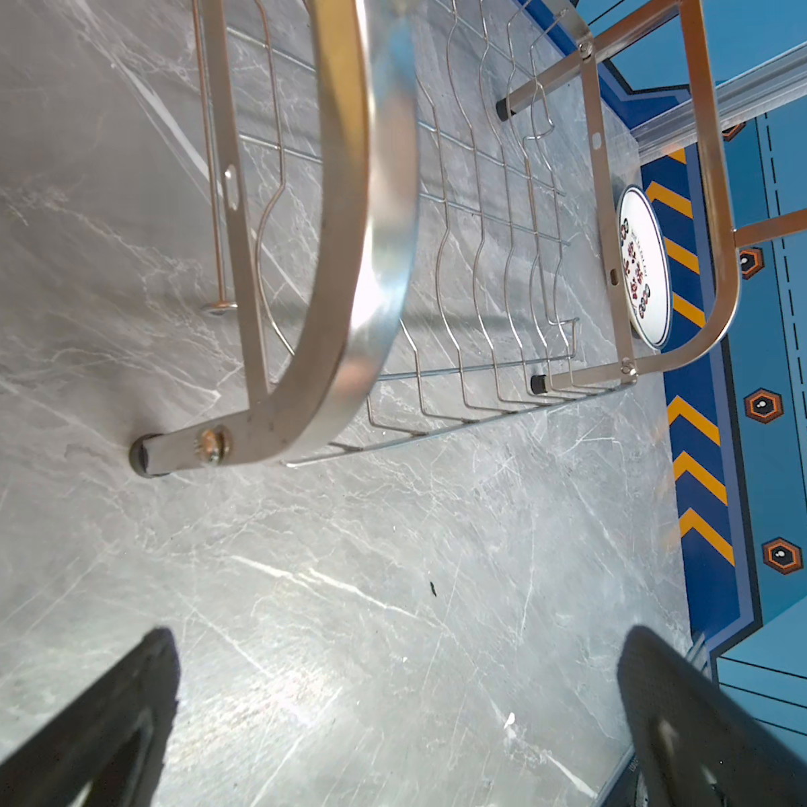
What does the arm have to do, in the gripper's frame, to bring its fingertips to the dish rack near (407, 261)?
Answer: right: 0.1 inches, then up: 2.9 inches, then forward: 0.6 inches
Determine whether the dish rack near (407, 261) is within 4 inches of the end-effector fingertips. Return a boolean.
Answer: true
